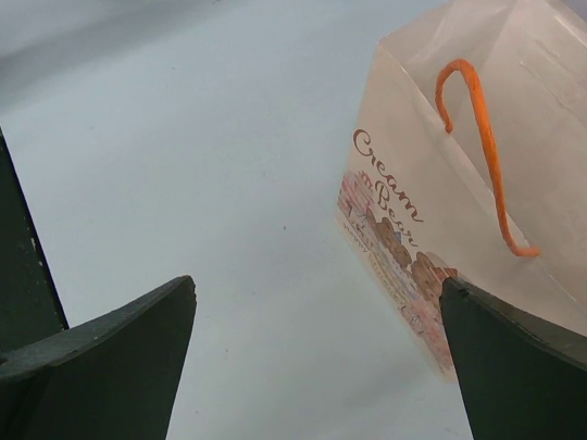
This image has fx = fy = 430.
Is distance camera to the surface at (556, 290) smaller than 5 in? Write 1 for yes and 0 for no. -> 0
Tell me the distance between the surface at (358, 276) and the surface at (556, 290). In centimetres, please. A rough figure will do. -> 28
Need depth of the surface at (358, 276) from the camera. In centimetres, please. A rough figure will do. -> 46
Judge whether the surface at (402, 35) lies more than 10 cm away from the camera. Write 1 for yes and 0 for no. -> 1
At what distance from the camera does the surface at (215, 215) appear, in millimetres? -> 486
